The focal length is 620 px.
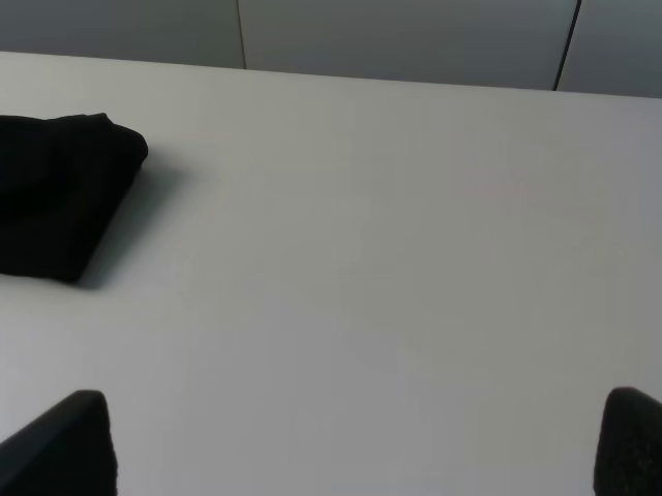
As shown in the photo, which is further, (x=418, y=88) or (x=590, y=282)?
(x=418, y=88)

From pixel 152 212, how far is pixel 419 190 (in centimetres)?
23.0

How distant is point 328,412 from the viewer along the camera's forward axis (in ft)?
1.306

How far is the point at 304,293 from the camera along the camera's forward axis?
465 mm

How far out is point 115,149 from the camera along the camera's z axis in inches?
20.57

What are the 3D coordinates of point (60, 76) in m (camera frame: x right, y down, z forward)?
(-0.288, -0.189, 0.677)

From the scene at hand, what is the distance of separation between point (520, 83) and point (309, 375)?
0.496 metres

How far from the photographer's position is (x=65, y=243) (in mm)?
474

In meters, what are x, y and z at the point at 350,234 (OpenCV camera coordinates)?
(0.018, -0.015, 0.510)

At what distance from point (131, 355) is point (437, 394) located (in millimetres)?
208

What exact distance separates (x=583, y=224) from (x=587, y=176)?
6.4 cm

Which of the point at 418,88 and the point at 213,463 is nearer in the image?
the point at 213,463

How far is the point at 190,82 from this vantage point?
0.669 meters

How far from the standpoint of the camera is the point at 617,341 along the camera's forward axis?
0.436 meters

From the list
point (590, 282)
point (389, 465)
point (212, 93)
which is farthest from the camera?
point (212, 93)

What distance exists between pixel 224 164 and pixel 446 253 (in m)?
0.219

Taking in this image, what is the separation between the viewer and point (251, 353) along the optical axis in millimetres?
429

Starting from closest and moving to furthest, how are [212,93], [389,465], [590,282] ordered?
[389,465] < [590,282] < [212,93]

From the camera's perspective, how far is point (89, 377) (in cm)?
41.8

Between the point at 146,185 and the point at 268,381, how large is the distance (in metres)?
0.235

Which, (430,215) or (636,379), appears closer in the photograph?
(636,379)

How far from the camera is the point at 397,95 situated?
64.9cm

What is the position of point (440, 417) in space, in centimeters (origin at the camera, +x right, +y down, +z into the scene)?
(7.0, 10.4, 39.5)
